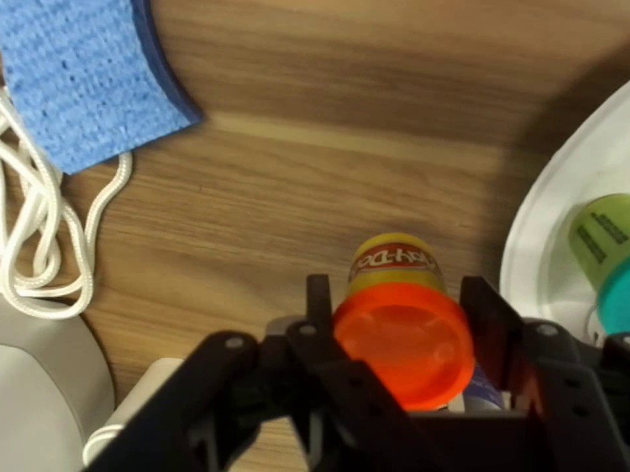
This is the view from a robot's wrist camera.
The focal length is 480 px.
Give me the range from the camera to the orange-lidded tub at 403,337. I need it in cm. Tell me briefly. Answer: Measured from the camera, the orange-lidded tub at 403,337 is 16.3 cm away.
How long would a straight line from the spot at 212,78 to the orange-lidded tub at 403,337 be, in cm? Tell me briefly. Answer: The distance from the spot at 212,78 to the orange-lidded tub at 403,337 is 14.1 cm.
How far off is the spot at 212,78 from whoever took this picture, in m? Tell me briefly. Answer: The distance between the lens and the spot at 212,78 is 0.217 m.
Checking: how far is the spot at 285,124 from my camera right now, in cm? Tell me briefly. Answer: The range from the camera to the spot at 285,124 is 22.2 cm.
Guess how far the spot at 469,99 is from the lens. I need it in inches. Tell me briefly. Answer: The spot at 469,99 lies at roughly 8.1 in from the camera.
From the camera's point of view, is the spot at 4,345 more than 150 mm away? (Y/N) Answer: Y.
